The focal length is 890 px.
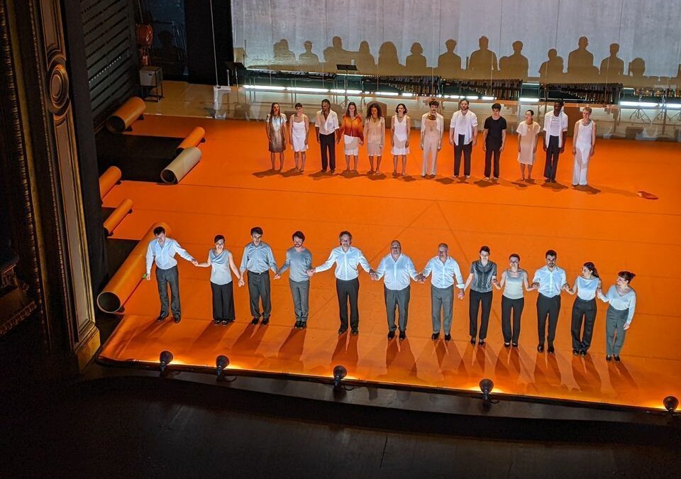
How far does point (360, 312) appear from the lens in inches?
432

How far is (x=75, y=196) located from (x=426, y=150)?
622cm

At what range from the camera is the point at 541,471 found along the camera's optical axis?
28.2ft

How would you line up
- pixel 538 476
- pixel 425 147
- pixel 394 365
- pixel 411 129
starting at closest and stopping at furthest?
pixel 538 476 < pixel 394 365 < pixel 425 147 < pixel 411 129

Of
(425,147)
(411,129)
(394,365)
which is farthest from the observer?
(411,129)

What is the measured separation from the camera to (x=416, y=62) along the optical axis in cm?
1772

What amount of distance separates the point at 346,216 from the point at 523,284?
3.81 metres

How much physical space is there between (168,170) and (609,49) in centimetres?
872

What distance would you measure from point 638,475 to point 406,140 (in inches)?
278

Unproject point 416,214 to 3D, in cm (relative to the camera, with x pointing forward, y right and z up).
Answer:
(1309, 112, 36)

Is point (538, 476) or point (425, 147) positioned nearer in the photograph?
point (538, 476)

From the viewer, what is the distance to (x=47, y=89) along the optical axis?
901 centimetres

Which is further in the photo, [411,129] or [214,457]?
[411,129]

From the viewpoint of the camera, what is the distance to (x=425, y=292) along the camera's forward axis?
11.3 metres

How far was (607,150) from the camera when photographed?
51.6ft

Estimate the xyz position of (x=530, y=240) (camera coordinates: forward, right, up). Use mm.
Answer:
(12375, 2633, -10)

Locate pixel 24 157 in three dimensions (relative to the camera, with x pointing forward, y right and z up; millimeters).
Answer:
(9023, -3198, 826)

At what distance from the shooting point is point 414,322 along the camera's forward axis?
10781 mm

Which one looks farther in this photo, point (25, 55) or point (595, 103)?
point (595, 103)

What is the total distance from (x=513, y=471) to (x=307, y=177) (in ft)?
23.0

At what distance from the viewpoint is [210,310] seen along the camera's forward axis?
36.4 feet

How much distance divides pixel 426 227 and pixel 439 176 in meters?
1.95

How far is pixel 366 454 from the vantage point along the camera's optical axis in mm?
8828
